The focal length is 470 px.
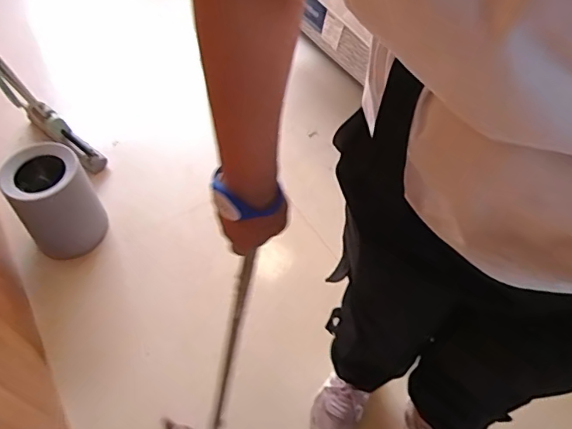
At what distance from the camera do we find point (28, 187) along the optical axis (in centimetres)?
114.2

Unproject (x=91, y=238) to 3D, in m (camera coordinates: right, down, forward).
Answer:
(-0.555, 0.067, 1.307)

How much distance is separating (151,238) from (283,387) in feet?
1.82

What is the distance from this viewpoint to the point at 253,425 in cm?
105.9

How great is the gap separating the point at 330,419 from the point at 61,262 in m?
0.80

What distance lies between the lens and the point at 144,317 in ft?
3.89

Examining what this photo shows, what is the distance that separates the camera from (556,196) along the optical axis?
0.931 feet

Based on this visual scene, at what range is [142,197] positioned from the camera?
139.3 centimetres

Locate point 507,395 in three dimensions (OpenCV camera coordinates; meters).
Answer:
(0.314, 0.257, 0.685)

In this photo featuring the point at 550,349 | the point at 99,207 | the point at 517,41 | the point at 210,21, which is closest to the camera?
the point at 517,41

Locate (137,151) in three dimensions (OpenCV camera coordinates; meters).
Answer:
(-0.480, -0.205, 1.490)

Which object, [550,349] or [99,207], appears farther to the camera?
[99,207]

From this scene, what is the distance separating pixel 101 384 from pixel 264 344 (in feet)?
1.29

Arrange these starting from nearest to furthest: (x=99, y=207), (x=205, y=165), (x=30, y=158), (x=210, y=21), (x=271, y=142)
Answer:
(x=210, y=21)
(x=271, y=142)
(x=30, y=158)
(x=99, y=207)
(x=205, y=165)

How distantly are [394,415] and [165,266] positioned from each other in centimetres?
68.9

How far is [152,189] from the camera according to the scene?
141.2 centimetres

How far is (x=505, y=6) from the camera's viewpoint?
174 mm

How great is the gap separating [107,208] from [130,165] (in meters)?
0.17

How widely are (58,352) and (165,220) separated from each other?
456mm

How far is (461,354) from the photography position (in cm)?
66.8

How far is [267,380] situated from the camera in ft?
3.70

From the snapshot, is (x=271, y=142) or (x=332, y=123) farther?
(x=332, y=123)

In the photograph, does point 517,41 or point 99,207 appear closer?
point 517,41
